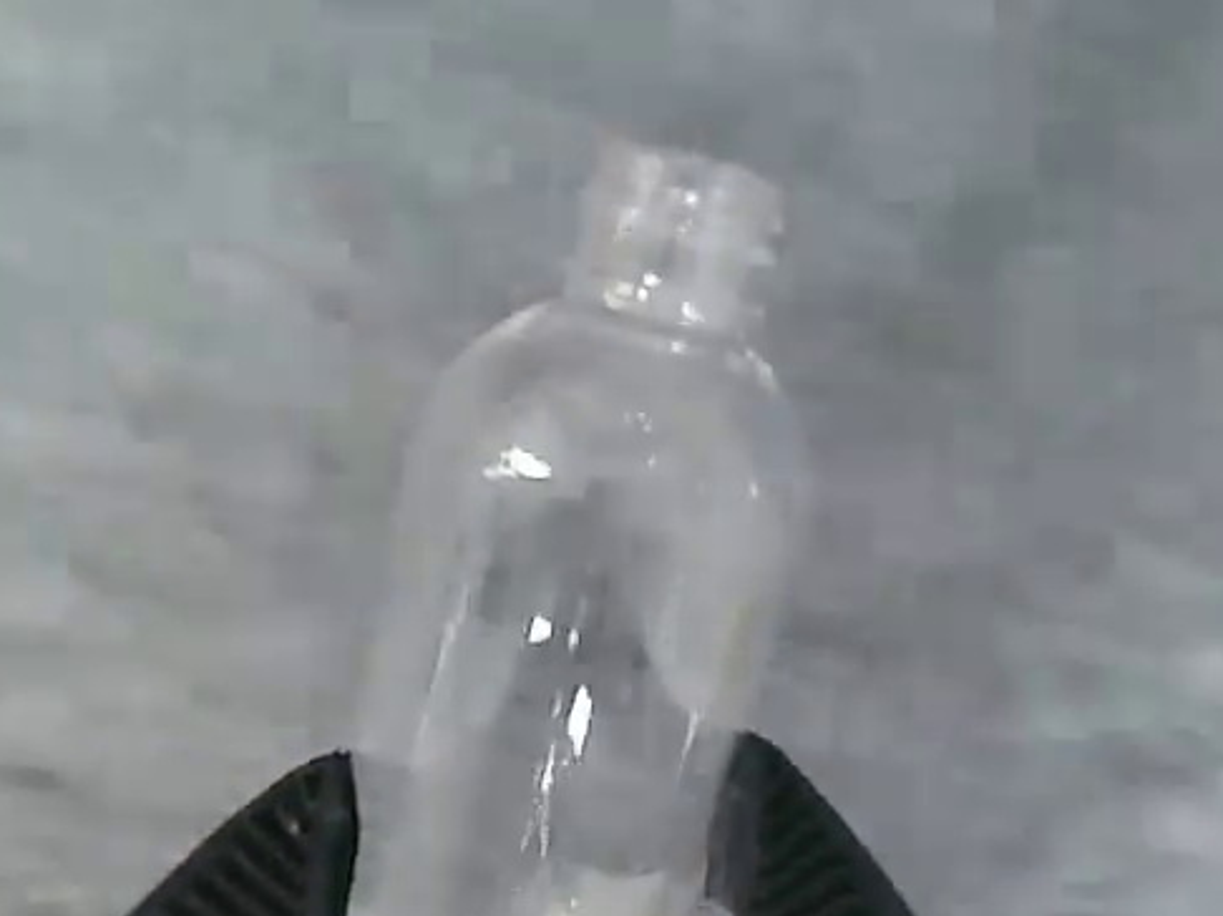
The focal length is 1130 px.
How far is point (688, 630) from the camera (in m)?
0.135
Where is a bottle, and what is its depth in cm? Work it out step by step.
Location: (597, 517)
Edges: (371, 658), (746, 715)
Size in the image = sqrt((746 - 371)^2 + (715 - 658)^2) = 379 px
True size: about 4.7 cm
Distance from the camera = focal length * true size / size in the image = 1130 * 4.7 / 379 = 14.0 cm
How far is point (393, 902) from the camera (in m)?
0.142
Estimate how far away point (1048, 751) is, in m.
0.154
